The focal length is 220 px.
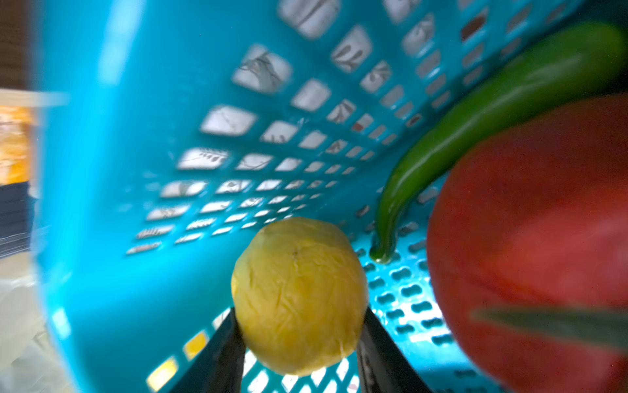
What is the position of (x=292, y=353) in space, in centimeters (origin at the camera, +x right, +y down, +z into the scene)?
(-0.3, 5.0, 7.3)

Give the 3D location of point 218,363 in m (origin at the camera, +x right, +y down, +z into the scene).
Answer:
(-0.024, 0.047, 0.064)

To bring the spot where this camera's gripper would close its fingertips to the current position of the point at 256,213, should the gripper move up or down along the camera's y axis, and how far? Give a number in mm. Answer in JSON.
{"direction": "up", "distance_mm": 42}

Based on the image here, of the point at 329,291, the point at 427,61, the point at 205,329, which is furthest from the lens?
the point at 205,329

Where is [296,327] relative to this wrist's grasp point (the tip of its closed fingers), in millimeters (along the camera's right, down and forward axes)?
(-1, -8, -21)

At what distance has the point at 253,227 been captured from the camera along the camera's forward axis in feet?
0.35

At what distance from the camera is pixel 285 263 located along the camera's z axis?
0.260 feet

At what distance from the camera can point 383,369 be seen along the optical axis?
0.210 ft

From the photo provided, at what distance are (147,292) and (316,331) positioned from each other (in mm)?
66

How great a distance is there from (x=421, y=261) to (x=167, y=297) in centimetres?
11.7

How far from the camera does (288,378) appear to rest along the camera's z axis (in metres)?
0.11

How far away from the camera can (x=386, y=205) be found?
10.1 centimetres

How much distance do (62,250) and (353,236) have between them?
0.11 metres

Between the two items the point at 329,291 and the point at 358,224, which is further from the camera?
the point at 358,224

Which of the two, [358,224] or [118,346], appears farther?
[358,224]

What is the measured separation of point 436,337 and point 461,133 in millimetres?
99

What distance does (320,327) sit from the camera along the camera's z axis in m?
0.07

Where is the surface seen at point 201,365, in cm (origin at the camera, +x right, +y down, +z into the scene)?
(-2.9, 4.7, 6.3)

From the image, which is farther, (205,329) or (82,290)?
(205,329)

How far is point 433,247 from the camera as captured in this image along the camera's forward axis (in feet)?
0.21

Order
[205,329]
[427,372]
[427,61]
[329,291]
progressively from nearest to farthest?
[427,61] < [329,291] < [205,329] < [427,372]

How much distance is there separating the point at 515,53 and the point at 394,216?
65mm

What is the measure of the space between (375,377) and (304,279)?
0.04m

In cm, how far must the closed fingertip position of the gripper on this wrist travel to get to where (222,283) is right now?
4.1

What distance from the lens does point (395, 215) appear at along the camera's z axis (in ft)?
0.33

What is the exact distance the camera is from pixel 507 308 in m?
0.05

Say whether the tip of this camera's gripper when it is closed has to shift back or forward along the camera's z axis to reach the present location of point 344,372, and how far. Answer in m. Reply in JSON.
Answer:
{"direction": "forward", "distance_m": 0.030}
